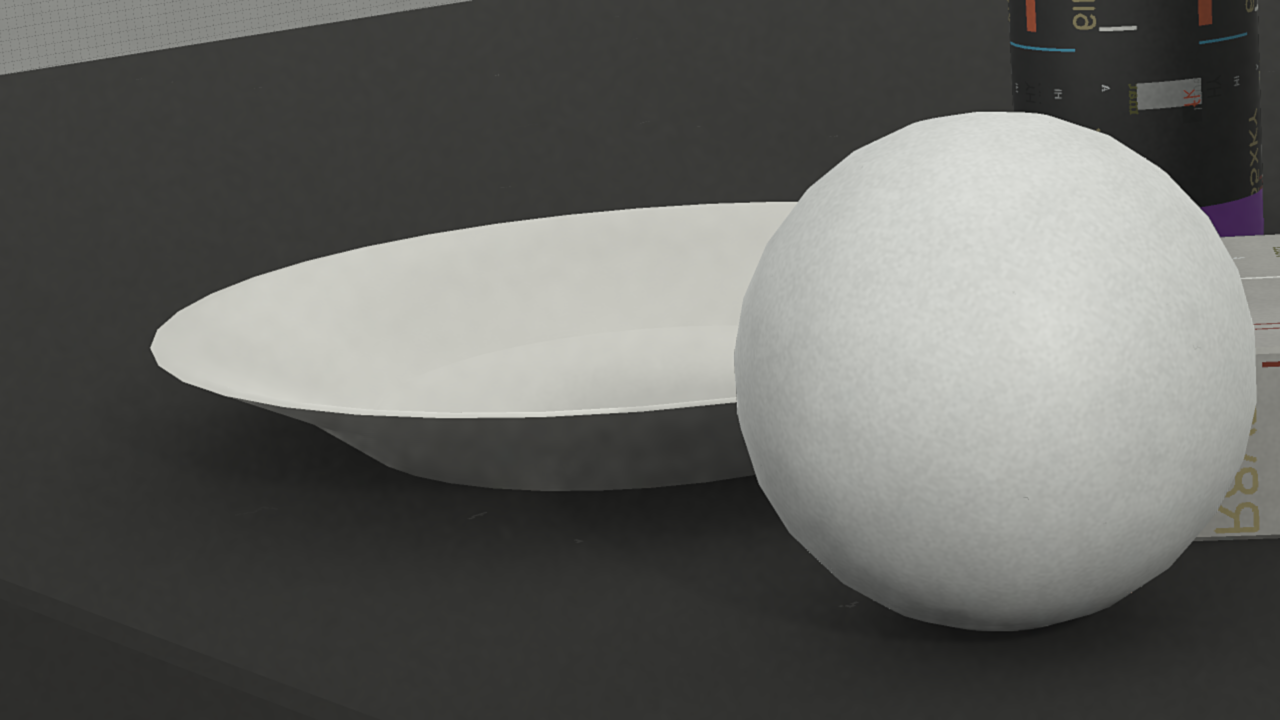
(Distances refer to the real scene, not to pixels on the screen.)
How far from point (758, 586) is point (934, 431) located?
6.6 cm

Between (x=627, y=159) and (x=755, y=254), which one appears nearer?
(x=755, y=254)

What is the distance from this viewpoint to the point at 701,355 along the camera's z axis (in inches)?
19.87

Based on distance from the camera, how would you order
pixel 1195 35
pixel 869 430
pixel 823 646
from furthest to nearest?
pixel 1195 35 → pixel 823 646 → pixel 869 430

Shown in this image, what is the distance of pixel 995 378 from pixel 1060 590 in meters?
0.031

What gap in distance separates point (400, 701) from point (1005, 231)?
0.097 metres

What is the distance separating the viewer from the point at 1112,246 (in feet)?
1.068

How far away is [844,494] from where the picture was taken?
1.089ft

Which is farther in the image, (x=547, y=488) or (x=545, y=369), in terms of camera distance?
(x=545, y=369)

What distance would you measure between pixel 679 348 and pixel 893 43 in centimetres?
48.2

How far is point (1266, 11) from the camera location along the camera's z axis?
97.9 cm

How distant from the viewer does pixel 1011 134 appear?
33.7 centimetres

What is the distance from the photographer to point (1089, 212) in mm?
327

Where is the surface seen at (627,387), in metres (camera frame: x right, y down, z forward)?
(-0.002, 0.005, 0.485)

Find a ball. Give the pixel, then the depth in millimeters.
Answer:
(995,371), 320 millimeters

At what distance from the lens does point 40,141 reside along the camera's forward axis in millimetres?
897

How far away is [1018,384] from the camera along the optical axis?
0.320m

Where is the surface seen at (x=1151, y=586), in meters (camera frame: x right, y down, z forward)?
(0.069, 0.030, 0.369)
